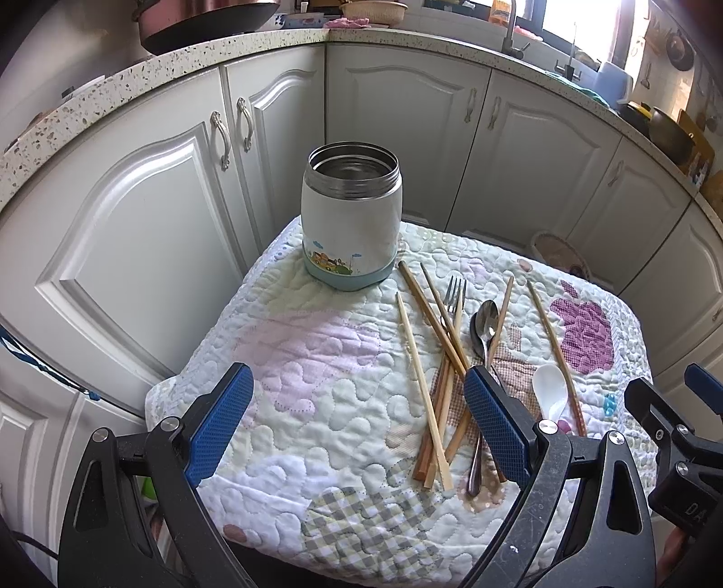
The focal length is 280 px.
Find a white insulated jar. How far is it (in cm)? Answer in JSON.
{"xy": [352, 182], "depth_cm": 20.6}
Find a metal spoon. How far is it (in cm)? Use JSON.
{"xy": [483, 327], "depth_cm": 26.1}
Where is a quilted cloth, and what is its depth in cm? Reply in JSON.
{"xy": [312, 485], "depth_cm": 18.2}
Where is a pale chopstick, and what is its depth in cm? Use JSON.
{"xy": [443, 464], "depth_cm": 18.3}
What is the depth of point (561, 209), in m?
0.727
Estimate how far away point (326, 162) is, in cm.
24.8
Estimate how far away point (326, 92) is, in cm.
66.8
